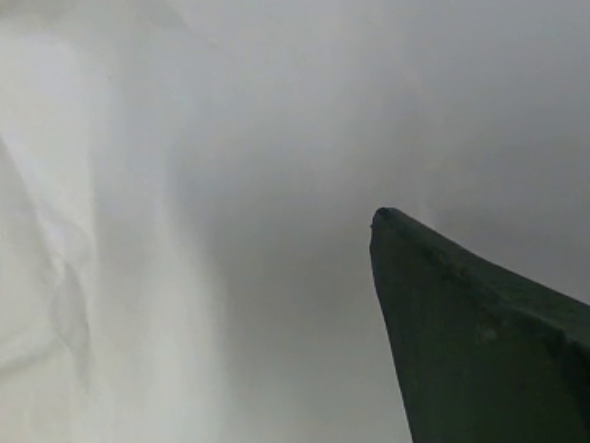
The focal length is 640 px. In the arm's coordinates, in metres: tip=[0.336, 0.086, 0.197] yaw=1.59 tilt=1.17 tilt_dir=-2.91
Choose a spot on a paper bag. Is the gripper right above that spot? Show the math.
Paper bag: at (344, 48)
Spot straight below the gripper: (253, 242)
Error right in the image ≈ 0.030 m
Error up in the image ≈ 0.055 m
Image right, in the arm's axes = (cos(yaw), sin(yaw)) = (cos(1.59), sin(1.59)) = (-0.019, 1.000)
Image up, in the arm's axes = (-sin(yaw), cos(yaw)) = (-1.000, -0.019)
Move = error right × image right + error up × image up = 0.030 × (-0.019, 1.000) + 0.055 × (-1.000, -0.019) = (-0.056, 0.029) m
New position = tip + move = (0.336, 0.086) + (-0.056, 0.029) = (0.280, 0.115) m
Distance to move = √((-0.056)² + 0.029²) = 0.063 m
Lined up (within 0.02 m)? 0.063 ≥ 0.02, so no
